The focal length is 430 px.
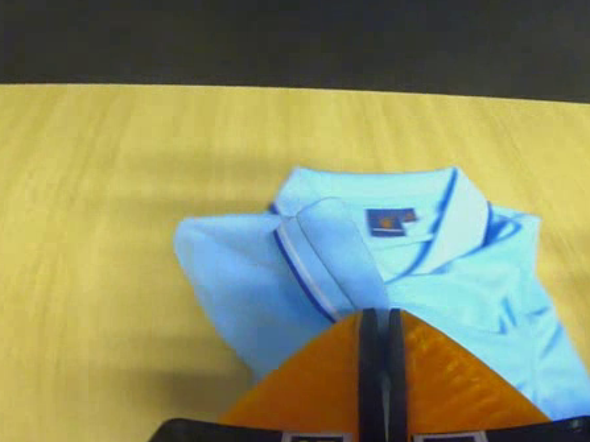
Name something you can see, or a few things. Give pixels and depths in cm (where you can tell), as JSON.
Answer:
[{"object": "light blue polo shirt", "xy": [463, 298]}, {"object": "wooden table", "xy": [67, 246], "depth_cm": 29.8}]

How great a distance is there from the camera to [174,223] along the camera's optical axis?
12.53 inches

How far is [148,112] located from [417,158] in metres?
0.259

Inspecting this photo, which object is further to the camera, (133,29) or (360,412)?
(133,29)

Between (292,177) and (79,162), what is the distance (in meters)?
0.190

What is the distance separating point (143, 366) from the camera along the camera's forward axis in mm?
259

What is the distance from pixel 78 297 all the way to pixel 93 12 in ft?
0.837

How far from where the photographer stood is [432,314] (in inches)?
10.84

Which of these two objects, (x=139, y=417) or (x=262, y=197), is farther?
(x=262, y=197)

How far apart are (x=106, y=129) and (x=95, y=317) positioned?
0.636 ft

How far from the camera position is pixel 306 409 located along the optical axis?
95 millimetres

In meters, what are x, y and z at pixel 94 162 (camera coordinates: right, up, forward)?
(-0.178, 0.047, 0.340)

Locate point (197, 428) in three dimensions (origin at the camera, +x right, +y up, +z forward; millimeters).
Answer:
(-23, -52, 81)

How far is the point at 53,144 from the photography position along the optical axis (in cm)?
34.6

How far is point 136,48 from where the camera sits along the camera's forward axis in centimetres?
33.3

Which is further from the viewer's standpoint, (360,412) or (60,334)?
(60,334)

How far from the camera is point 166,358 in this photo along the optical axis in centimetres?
26.3

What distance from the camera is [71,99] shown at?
1.242 ft
